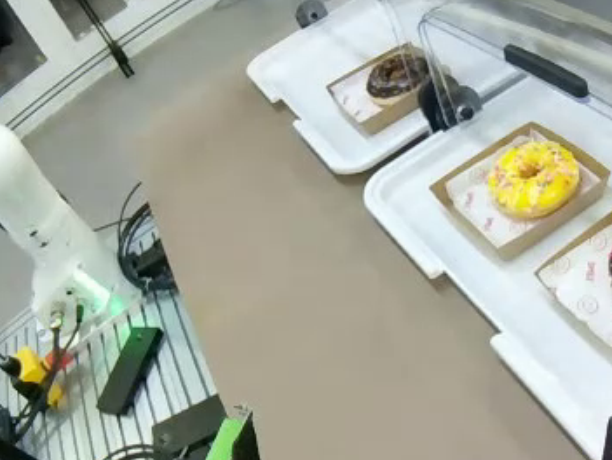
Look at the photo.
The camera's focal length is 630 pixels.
Looking at this photo, what's the depth of the yellow donut at <536, 173> in cm? Reply in plain English.
Answer:
The distance from the camera to the yellow donut at <536, 173> is 60.1 centimeters.
What's the camera's distance to pixel <476, 445> in cm? Reply in plain English.
Answer:
In camera coordinates, pixel <476, 445> has a depth of 47.2 centimeters.
Guess how far pixel <368, 115> is from the lens. [cm] Reply in plain English.
Answer:
The range from the camera to pixel <368, 115> is 82.2 centimeters.
is the camera less than 100 centimeters away from pixel <372, 380>
Answer:
Yep.
Measure how far the yellow donut at <536, 173> and pixel <368, 115> are from each other. [cm] Reply in plain English.
Answer:
Between the yellow donut at <536, 173> and pixel <368, 115>, the distance is 28.1 centimeters.
